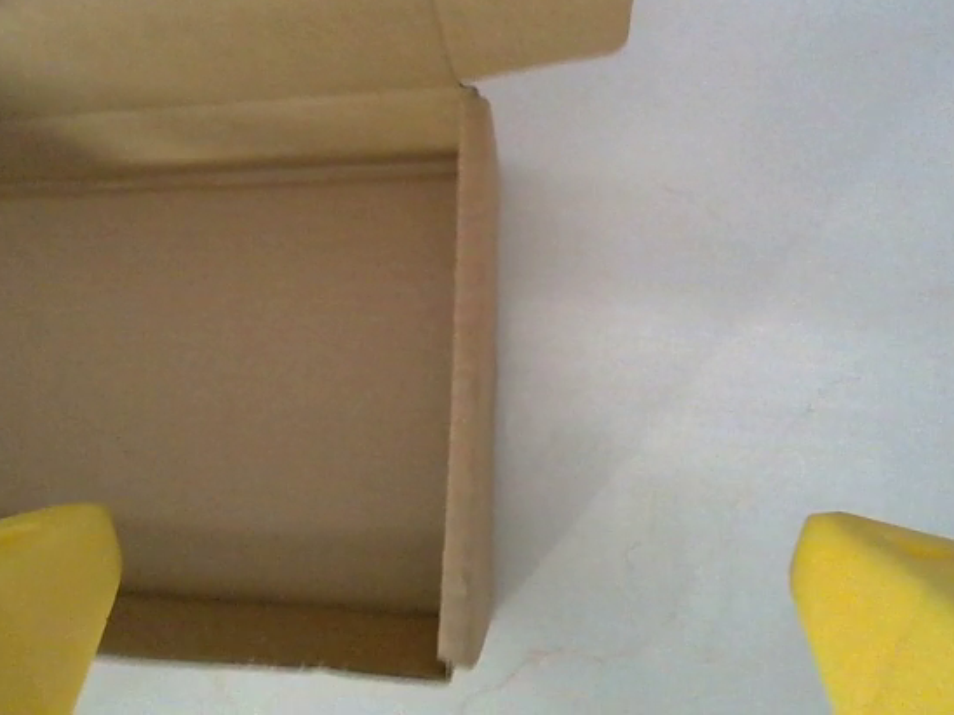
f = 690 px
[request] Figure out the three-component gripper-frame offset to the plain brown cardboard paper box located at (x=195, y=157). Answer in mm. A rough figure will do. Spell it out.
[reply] Left by ninety-six millimetres, then up by five millimetres, then forward by one hundred eighty-one millimetres
